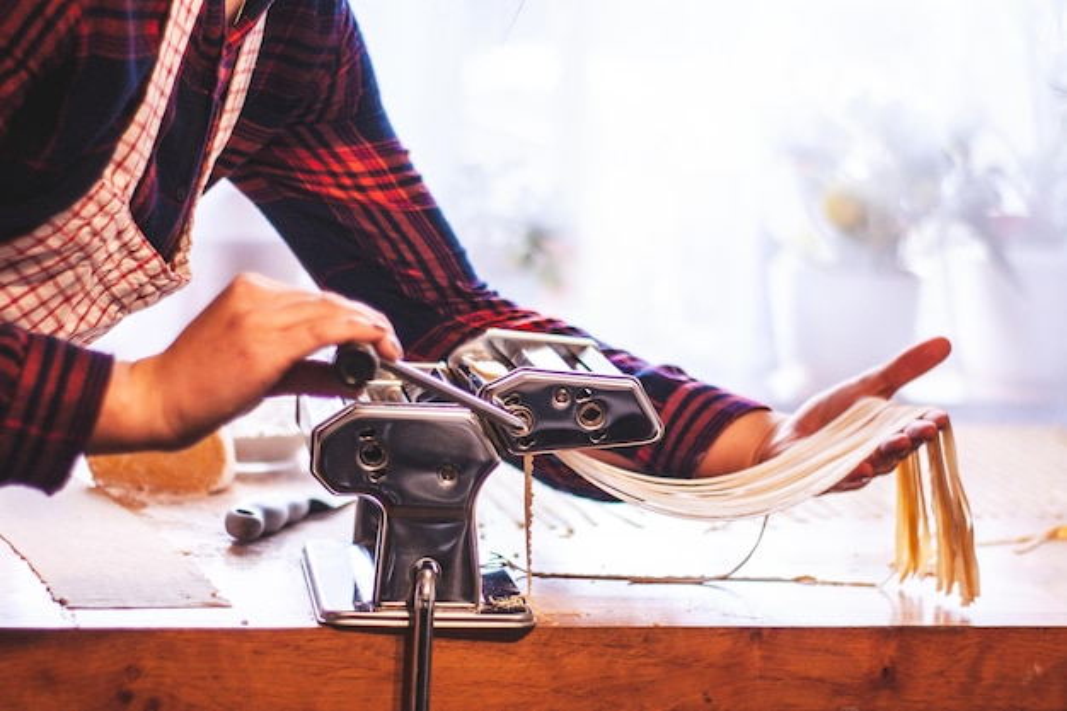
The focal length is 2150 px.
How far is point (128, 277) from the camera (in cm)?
154.4
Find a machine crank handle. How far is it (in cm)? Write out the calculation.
Position in the image: (370, 364)
Opposite edges: (334, 353), (525, 423)
Size in pixels = √((525 - 334)² + (423 - 353)²) = 203 px
Actual size ≈ 12.5 cm
Distance from the camera = focal length · actual size / size in pixels = 2150 · 12.5 / 203 = 132.4 cm
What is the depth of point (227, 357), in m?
1.304
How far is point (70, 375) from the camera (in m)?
1.292
